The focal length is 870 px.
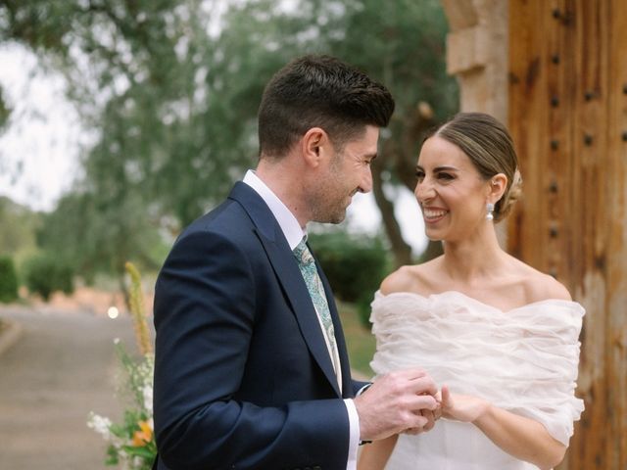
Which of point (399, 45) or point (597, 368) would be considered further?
point (399, 45)

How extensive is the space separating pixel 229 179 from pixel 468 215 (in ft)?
42.0

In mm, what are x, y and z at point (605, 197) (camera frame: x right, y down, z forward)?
(1257, -162, 3725)

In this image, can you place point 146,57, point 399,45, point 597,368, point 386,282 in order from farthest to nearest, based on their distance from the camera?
point 399,45 → point 146,57 → point 597,368 → point 386,282

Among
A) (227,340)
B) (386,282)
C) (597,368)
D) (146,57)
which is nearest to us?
(227,340)

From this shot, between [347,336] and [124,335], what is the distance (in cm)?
397

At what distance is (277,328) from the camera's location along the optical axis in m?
1.78

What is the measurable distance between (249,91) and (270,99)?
12.3m

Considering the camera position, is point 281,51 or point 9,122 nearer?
point 9,122

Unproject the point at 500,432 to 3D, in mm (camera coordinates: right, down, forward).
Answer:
(506, 535, 2348)

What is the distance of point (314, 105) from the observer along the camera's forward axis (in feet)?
6.23

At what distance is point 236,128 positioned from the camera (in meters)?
14.6

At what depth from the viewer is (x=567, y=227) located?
3930 millimetres

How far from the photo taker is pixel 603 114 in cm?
374

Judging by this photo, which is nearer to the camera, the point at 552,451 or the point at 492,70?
the point at 552,451

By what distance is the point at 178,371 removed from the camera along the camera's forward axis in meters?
1.64

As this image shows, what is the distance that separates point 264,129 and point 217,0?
10.2 m

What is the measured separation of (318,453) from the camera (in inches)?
67.6

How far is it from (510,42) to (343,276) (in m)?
15.7

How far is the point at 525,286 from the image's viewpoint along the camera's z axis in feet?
8.57

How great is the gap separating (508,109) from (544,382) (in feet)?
6.71

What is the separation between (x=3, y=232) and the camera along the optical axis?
120 feet

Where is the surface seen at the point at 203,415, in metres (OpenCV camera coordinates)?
(-0.21, 0.34, 1.61)
